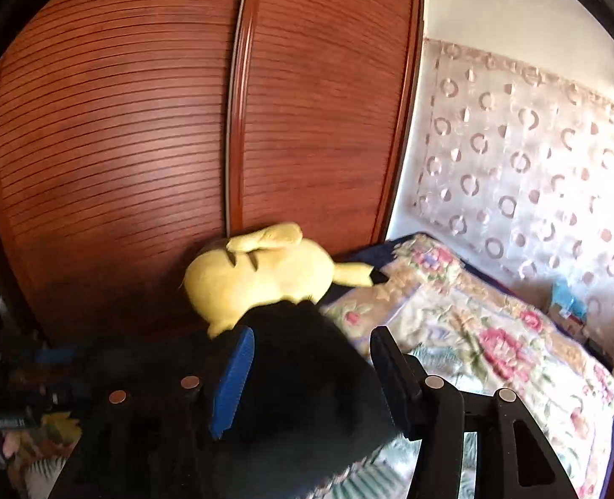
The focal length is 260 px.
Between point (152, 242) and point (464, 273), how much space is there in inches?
50.66

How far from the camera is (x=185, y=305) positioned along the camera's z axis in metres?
0.806

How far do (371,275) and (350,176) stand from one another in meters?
0.393

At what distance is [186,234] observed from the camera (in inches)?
27.66

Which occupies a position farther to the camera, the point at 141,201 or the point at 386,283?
the point at 386,283

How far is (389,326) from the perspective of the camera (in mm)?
780

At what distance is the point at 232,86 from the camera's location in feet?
1.842

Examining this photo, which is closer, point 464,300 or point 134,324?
point 134,324

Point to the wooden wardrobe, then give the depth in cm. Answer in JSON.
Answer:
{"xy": [187, 147], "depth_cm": 58.6}

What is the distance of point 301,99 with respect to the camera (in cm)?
71.3

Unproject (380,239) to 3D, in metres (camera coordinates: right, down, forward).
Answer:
(0.392, -0.055, 1.380)

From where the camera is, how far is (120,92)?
405mm

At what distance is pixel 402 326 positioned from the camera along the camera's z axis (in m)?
0.785

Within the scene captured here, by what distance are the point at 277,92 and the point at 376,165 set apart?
0.567 m

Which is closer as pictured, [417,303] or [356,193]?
[417,303]

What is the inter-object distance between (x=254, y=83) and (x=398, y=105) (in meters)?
0.659

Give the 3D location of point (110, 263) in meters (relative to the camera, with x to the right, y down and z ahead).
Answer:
(-0.533, 0.028, 0.577)

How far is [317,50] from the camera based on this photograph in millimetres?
646
